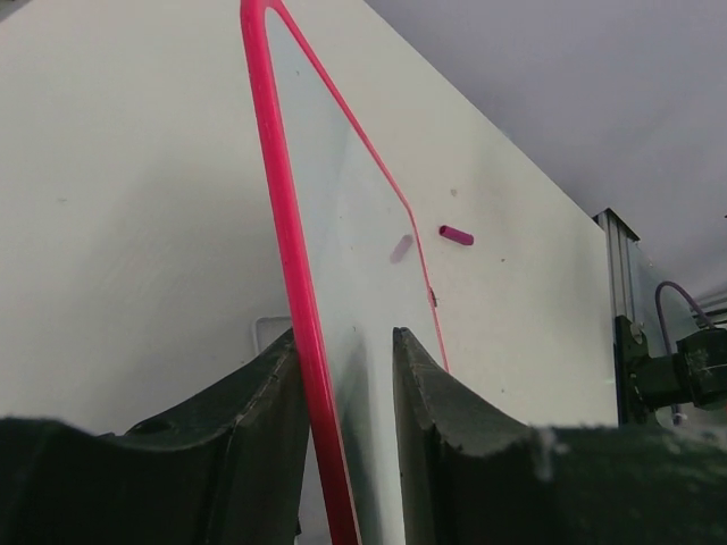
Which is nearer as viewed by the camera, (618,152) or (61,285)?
(61,285)

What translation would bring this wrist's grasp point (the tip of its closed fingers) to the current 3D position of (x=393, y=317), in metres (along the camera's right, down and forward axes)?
(0.016, 0.000, 0.057)

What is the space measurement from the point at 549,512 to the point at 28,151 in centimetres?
35.0

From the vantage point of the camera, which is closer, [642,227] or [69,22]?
[69,22]

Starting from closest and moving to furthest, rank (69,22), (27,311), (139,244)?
1. (27,311)
2. (139,244)
3. (69,22)

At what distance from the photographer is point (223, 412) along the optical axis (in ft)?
0.268

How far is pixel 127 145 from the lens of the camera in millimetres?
336

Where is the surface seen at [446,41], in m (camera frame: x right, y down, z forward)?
(0.112, -0.308, 0.656)

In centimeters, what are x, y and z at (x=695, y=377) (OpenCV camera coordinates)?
(38.3, 12.1, 55.5)

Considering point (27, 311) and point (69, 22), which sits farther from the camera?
point (69, 22)

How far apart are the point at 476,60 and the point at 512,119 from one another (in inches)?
4.18

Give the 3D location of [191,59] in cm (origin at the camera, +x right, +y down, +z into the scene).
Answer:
(-13.8, -17.1, 39.6)

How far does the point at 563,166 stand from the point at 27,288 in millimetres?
721

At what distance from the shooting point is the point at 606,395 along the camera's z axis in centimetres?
60.0

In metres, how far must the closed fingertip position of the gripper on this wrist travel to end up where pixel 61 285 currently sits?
0.213

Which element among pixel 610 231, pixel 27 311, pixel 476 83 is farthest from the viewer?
pixel 610 231

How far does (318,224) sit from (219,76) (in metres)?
0.325

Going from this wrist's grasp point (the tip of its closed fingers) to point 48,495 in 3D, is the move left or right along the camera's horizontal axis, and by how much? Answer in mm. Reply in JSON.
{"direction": "left", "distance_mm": 18}

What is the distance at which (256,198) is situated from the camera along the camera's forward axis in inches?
15.18

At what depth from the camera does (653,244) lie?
0.841 m

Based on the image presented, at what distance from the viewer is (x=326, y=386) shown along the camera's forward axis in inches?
4.50

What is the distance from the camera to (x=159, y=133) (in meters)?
0.354

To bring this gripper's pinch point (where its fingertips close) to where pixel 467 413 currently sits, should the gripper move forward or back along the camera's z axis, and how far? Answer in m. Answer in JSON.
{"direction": "back", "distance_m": 0.069}

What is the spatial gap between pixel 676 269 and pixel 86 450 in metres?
1.020

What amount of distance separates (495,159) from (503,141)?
5.2 centimetres

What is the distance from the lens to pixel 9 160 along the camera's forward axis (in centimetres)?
28.7

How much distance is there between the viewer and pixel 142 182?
13.11 inches
